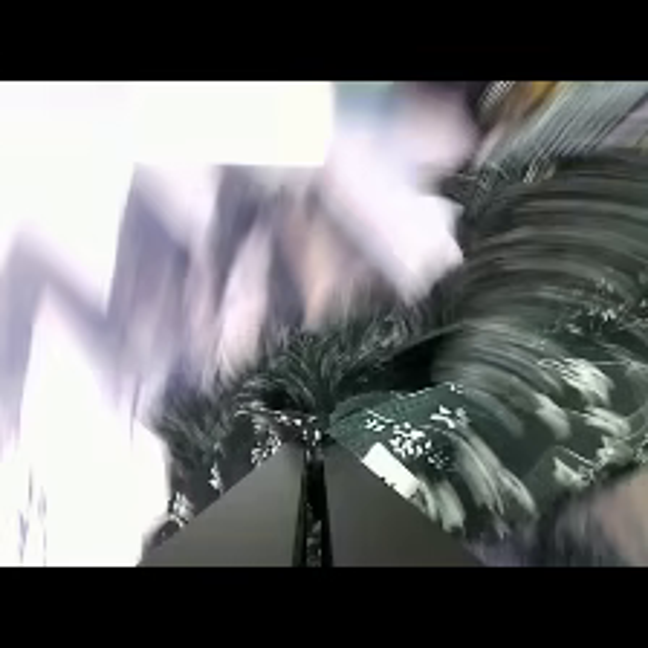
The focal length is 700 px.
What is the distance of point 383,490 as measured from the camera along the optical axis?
0.425 feet

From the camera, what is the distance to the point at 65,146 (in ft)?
2.556

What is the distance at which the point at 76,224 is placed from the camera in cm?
74.7

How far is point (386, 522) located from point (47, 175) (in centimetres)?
72.9

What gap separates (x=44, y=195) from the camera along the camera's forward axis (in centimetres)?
74.3

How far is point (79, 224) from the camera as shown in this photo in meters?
0.749

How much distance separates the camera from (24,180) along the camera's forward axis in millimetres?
735

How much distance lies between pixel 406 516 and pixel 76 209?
70.8 centimetres

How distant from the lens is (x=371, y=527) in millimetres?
116

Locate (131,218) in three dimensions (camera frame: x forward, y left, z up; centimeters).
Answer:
(77.3, 19.0, 13.1)

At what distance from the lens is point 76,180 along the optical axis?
77.0 cm

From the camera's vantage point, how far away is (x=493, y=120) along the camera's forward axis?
0.966 metres

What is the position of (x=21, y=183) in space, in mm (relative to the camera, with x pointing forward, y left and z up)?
(732, 295, 161)

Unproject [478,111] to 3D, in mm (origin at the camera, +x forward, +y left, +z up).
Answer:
(985, -250, 319)
